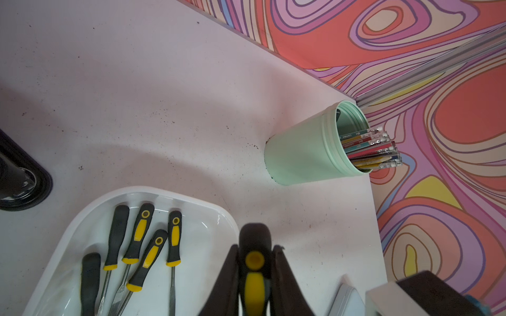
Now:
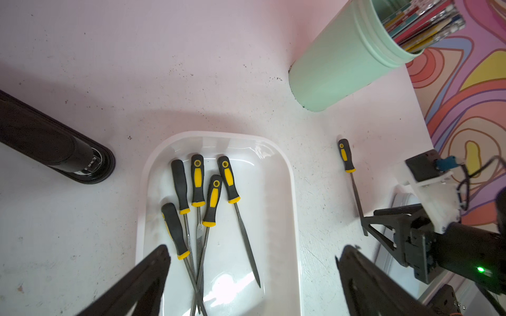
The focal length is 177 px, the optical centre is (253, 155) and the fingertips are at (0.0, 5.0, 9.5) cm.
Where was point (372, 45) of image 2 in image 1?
[332, 153]
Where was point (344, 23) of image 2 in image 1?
[313, 127]
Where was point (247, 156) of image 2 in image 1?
[202, 216]
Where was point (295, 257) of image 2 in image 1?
out of view
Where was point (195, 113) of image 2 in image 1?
[164, 159]
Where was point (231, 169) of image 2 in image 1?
[181, 227]
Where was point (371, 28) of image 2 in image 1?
[332, 140]
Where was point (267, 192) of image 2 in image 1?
[212, 261]
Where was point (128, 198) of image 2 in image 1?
[47, 236]
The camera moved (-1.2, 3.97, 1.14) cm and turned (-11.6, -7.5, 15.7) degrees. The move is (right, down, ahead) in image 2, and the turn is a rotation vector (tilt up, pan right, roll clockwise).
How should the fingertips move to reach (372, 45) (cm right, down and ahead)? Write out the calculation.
In image 1: (332, 153)
Lens distortion: small, but non-square pixels can throw off triangulation
Depth ≈ 20.2 cm
Right of the camera ≈ 13.6 cm
Down from the camera ≈ -11.8 cm
Offset = (right, down, depth) - fingertips = (13.6, -11.8, 20.2) - (0.0, 5.0, 9.5) = (13.6, -16.8, 10.7) cm
Would the fingertips close on that exact spot? no
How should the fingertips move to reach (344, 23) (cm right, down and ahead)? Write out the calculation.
In image 1: (313, 127)
Lens distortion: small, but non-square pixels can throw off triangulation
Depth ≈ 21.7 cm
Right of the camera ≈ 11.1 cm
Down from the camera ≈ -15.2 cm
Offset = (right, down, depth) - fingertips = (11.1, -15.2, 21.7) - (0.0, 5.0, 9.5) = (11.1, -20.2, 12.2) cm
Would the fingertips close on that exact spot? no
